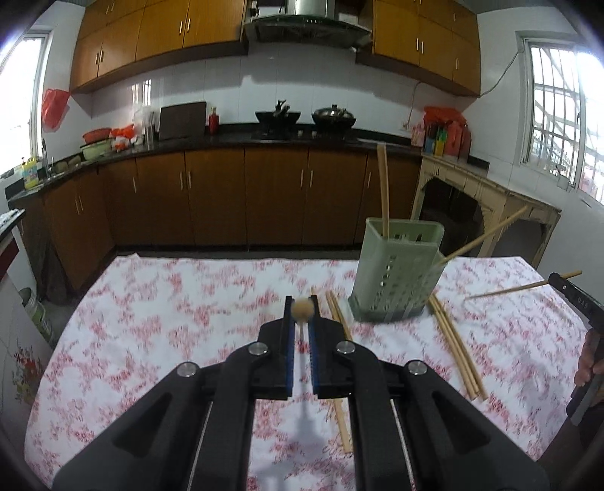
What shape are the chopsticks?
Long, thin and straight
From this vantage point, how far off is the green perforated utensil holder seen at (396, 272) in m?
0.281 metres
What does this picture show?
A gripper's black jaws reach over a table with a floral cloth, where chopsticks lie around a pale green holder, in a kitchen with brown wooden cabinets.
